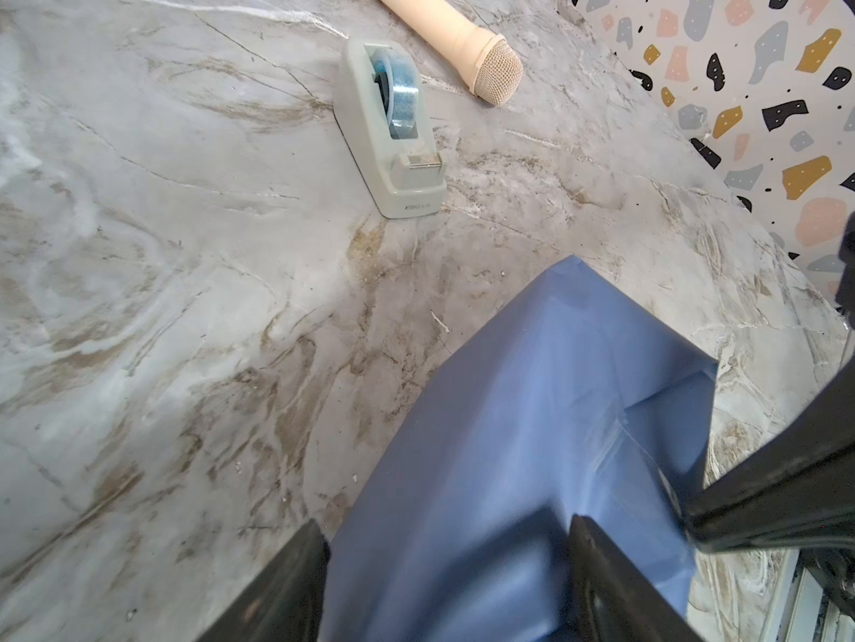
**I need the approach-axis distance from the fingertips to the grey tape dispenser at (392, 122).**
9.1 inches

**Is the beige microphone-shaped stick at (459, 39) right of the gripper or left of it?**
right

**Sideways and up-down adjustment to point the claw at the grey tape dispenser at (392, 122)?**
left: 1.4 inches, up: 4.0 inches

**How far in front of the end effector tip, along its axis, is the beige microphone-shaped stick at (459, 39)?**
13.9 inches

